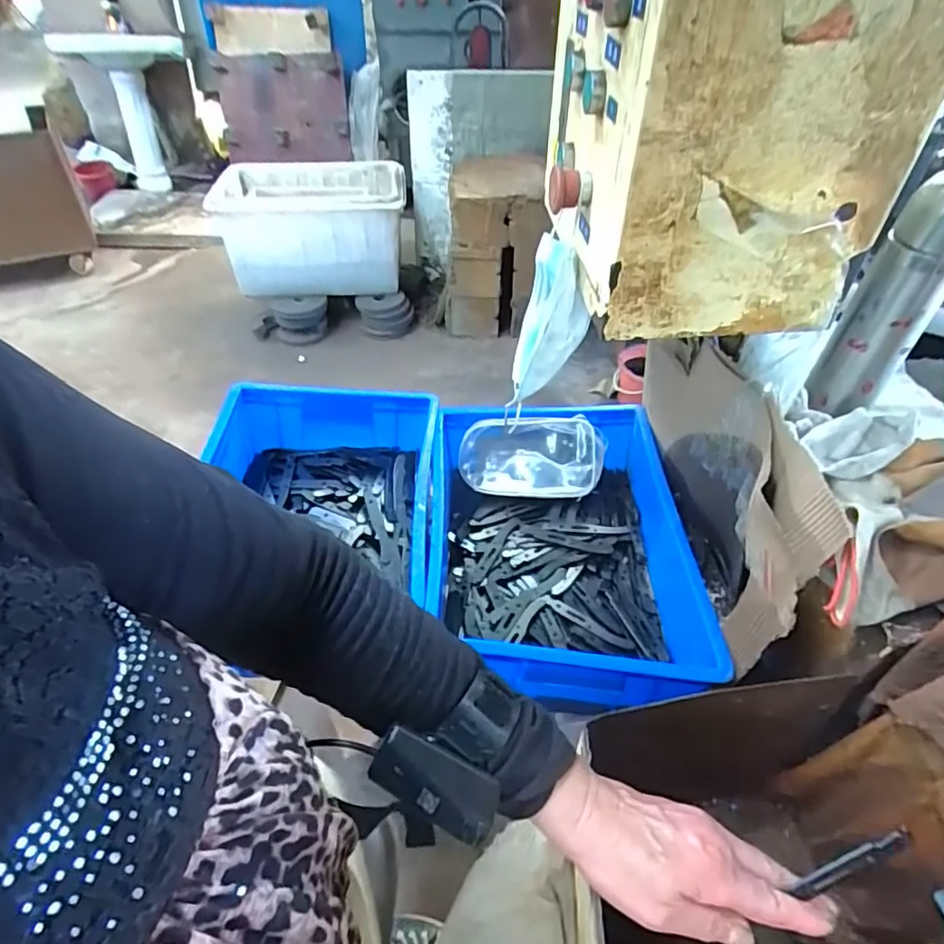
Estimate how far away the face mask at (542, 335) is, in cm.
58.7
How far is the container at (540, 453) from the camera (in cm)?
83.5
